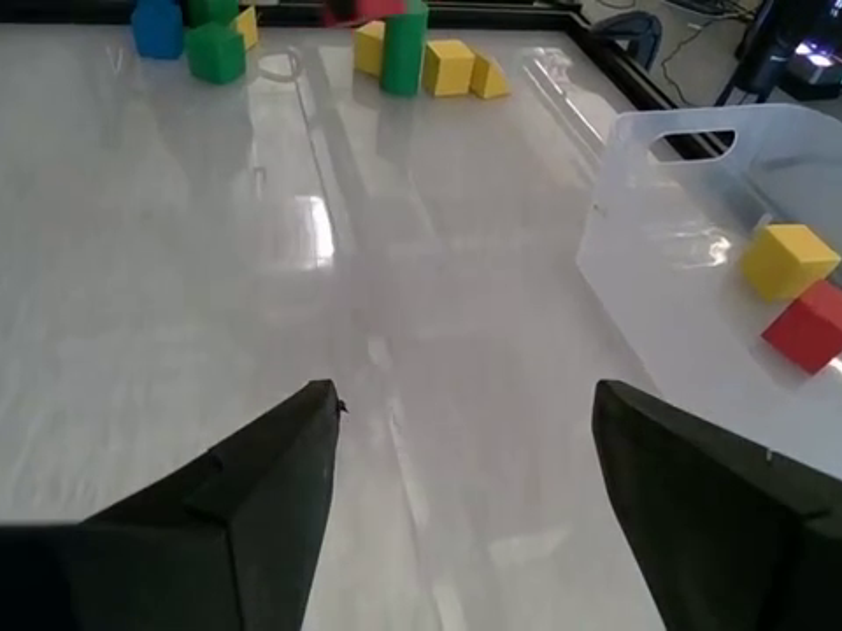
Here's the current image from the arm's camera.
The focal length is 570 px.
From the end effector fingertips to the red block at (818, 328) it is 0.254 m.
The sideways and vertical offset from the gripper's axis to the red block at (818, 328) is 0.191 m right and 0.047 m down.
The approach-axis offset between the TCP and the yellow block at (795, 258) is 0.200 m.
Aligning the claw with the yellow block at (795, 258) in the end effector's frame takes 0.198 m right and 0.022 m down.
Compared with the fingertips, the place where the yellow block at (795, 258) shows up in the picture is higher.
